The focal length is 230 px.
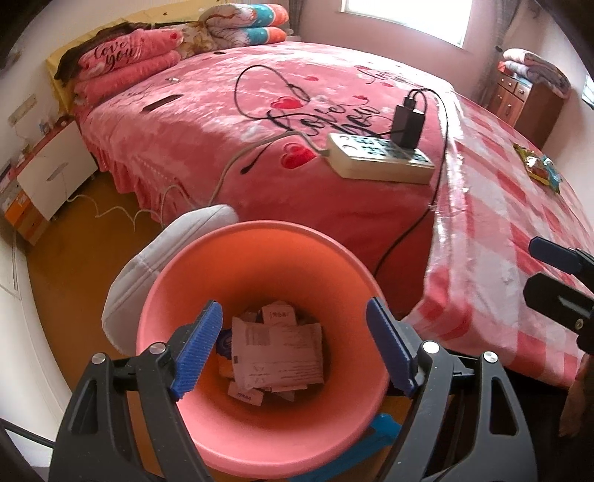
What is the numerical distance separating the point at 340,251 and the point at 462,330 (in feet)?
0.41

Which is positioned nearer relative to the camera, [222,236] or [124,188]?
[222,236]

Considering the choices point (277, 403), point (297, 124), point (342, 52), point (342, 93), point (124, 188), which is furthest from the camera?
point (342, 52)

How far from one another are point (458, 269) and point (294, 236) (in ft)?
0.47

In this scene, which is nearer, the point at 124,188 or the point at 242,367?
the point at 242,367

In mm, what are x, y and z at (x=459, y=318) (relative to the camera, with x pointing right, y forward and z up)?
(99, 104, -46)

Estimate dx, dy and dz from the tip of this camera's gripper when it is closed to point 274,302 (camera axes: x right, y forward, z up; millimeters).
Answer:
(-25, 169, -46)

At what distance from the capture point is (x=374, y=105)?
0.48 meters

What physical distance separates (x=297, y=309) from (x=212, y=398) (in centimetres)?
16.2

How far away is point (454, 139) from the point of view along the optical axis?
0.712ft

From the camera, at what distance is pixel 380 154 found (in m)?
0.28

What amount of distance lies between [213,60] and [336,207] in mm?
1228

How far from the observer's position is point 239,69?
721 millimetres

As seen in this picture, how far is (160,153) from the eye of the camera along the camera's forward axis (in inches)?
17.15

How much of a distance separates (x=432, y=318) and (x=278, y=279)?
0.18m

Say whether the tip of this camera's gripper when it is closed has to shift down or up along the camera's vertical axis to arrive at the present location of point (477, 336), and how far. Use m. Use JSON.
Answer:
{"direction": "down", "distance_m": 0.023}

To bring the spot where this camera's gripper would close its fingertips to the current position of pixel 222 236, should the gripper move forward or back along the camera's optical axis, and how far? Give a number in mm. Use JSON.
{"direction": "forward", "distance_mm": 75}

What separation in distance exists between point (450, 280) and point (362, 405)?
0.375 feet

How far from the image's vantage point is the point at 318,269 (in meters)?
0.23

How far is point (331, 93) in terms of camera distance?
1.721ft

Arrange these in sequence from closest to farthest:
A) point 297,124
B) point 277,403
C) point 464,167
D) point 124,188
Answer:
1. point 464,167
2. point 277,403
3. point 297,124
4. point 124,188

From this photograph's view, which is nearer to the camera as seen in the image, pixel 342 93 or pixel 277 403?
pixel 277 403

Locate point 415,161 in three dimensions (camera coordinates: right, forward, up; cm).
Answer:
(18.1, 28.8, 12.1)

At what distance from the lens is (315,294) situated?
0.26 metres

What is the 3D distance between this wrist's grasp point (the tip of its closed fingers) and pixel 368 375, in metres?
0.11

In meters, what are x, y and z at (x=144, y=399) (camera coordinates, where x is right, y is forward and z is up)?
(-0.043, 0.043, -0.046)

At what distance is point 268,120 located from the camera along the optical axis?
403mm
